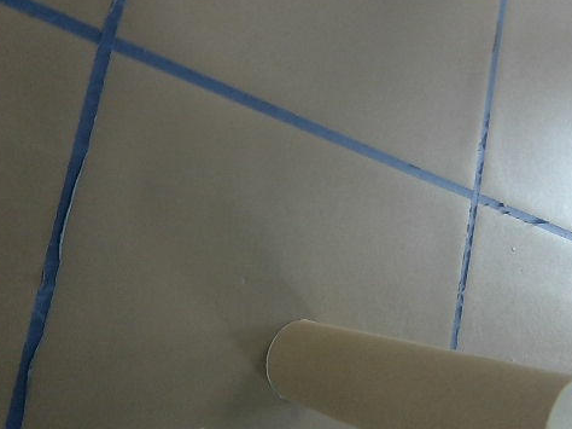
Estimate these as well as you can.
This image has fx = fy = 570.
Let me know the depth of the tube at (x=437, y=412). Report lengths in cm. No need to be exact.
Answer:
30 centimeters
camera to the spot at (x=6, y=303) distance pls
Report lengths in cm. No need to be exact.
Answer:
34 centimeters
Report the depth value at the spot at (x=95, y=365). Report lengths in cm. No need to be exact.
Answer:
37 centimeters
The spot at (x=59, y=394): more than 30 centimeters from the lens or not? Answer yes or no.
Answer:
Yes
